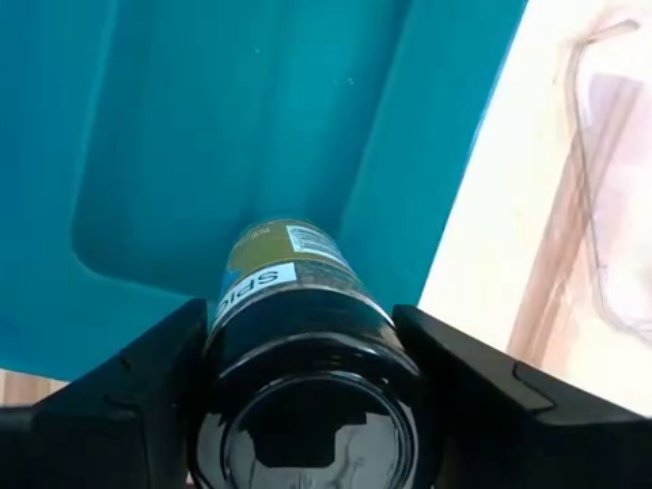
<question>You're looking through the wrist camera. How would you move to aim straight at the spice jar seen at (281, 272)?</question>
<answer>0.6 centimetres to the left and 1.5 centimetres up</answer>
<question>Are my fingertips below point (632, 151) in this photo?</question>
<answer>Yes</answer>
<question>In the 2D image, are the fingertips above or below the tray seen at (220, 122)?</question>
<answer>Below</answer>
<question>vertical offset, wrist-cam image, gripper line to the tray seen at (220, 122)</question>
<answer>4.0 centimetres up</answer>
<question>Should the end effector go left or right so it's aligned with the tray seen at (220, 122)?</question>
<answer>Left</answer>
